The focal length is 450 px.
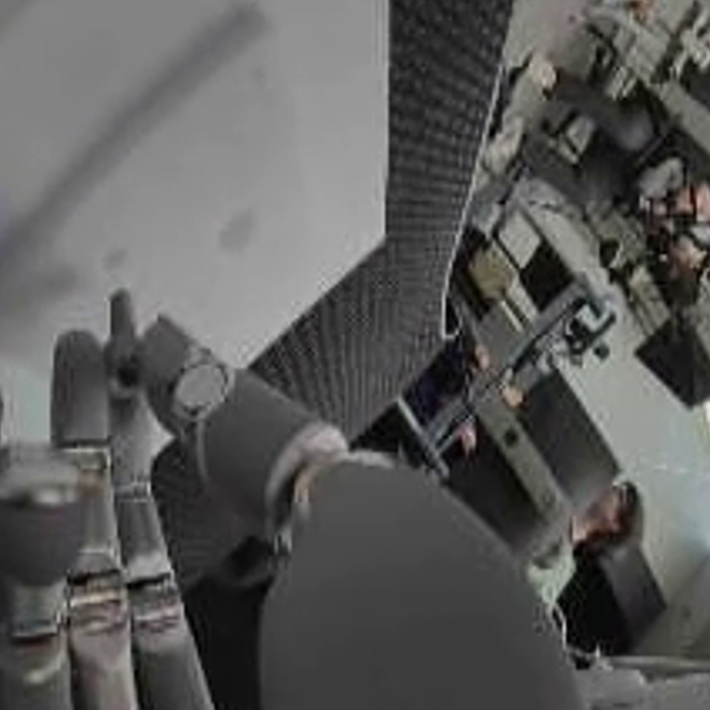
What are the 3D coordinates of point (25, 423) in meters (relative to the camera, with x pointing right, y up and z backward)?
(-0.120, -0.015, -0.134)

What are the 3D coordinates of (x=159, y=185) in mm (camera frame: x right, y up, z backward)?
(-56, 44, -127)

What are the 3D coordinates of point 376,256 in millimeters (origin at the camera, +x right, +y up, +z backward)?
(15, 51, -295)

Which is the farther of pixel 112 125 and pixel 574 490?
pixel 574 490

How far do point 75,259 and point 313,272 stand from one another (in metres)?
0.139

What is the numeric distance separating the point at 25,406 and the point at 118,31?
0.107 metres

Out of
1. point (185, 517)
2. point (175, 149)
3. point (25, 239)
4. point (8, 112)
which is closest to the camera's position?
point (8, 112)

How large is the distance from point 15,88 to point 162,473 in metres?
0.235

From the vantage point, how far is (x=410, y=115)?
0.717 ft

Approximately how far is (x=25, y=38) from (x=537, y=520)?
1334mm

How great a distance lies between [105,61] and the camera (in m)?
0.092

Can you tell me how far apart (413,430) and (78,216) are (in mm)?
1109

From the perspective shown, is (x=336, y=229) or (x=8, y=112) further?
(x=336, y=229)

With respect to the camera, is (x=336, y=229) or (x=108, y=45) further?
(x=336, y=229)

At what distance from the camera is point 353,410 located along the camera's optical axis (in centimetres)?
51.4

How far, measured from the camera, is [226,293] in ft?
0.620

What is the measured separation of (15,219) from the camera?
94 millimetres

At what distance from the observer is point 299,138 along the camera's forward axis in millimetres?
166

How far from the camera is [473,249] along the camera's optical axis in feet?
4.812

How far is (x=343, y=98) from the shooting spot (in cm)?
16.9

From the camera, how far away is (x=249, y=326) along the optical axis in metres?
0.224

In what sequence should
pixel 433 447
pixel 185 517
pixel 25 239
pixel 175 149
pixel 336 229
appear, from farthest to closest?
1. pixel 433 447
2. pixel 185 517
3. pixel 336 229
4. pixel 175 149
5. pixel 25 239

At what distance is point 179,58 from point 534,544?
130.1 cm
